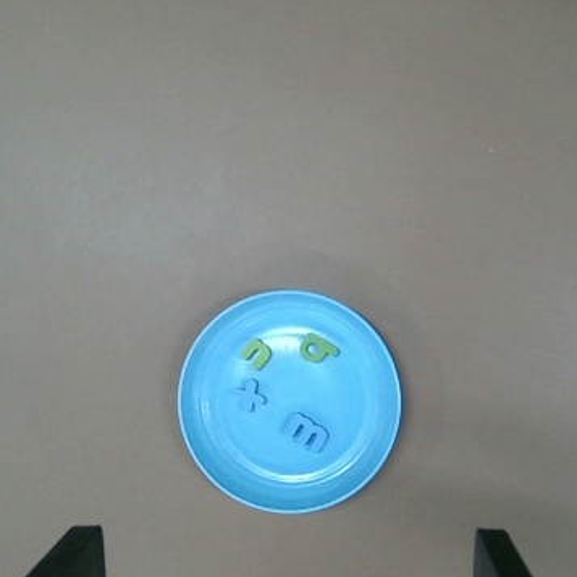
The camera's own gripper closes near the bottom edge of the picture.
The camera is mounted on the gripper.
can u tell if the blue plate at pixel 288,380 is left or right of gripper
Left, that's it.
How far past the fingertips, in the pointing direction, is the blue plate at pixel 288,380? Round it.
0.41 meters along the approach axis.
